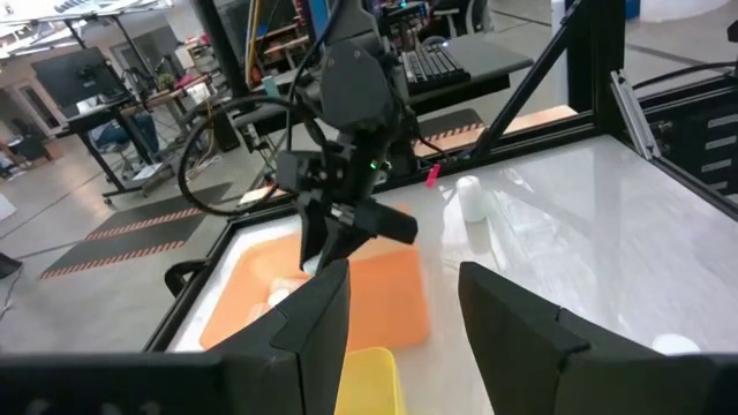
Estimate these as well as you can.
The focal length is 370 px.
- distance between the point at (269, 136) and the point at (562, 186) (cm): 81.5
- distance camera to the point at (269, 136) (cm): 108.8
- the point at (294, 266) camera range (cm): 54.7
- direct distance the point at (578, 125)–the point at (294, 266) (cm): 54.6
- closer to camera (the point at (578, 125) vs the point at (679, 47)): point at (578, 125)
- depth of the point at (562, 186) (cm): 54.1
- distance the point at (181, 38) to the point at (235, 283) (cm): 512.3
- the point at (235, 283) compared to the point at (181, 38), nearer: point at (235, 283)
